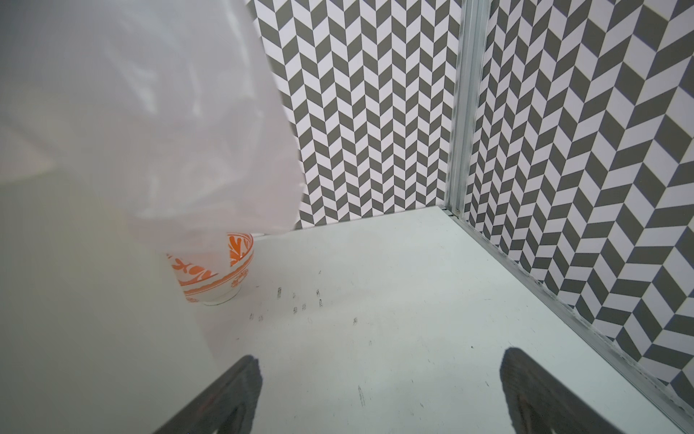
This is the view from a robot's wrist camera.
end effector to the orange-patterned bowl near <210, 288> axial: 16.0 centimeters
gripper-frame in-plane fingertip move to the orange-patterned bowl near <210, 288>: left: 18.5 centimeters, then down: 9.9 centimeters
